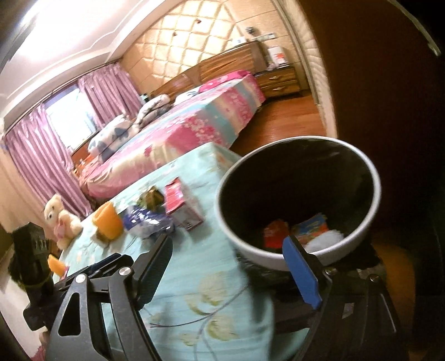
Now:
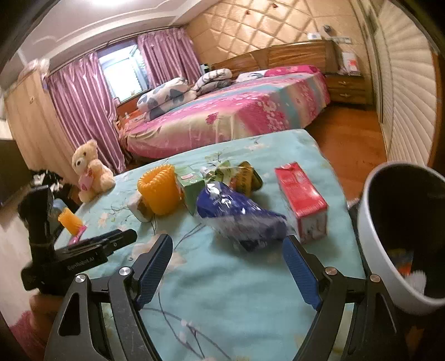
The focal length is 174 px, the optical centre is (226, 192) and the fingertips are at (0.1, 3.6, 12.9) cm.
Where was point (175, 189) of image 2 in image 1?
[117, 218]
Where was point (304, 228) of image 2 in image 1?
[181, 221]
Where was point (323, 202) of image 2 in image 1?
[183, 200]
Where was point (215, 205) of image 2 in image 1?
[130, 220]
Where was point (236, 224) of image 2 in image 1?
[142, 228]
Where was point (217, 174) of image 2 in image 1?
[141, 200]
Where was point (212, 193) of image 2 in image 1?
[129, 214]
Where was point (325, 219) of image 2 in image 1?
[194, 211]
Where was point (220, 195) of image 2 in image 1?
[132, 214]
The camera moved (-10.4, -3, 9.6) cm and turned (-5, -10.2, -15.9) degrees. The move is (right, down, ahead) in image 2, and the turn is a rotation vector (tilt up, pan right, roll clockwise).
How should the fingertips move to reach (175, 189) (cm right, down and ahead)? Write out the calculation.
In image 1: (117, 218)
Lens distortion: too large to triangulate
Depth by eye: about 28.3 cm
Right of the camera: about -8.6 cm
Down from the camera: about -0.5 cm
From the fingertips = (right, down, depth) - fingertips = (-8.6, -0.5, 28.3) - (0.1, 3.6, 12.9) = (-8.7, -4.1, 15.4) cm
Would closing now pinch that exact spot? no
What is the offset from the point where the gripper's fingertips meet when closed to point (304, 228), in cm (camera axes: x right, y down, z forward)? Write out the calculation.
In image 1: (181, 221)
Lens distortion: too large to triangulate
Depth by eye: about 15.3 cm
Right of the camera: about 7.5 cm
Down from the camera: about 3.4 cm
From the fingertips = (right, down, depth) - fingertips = (7.5, 3.4, 15.3) - (0.1, 3.6, 12.9) = (7.4, -0.2, 2.4) cm
Would closing now pinch that exact spot? no
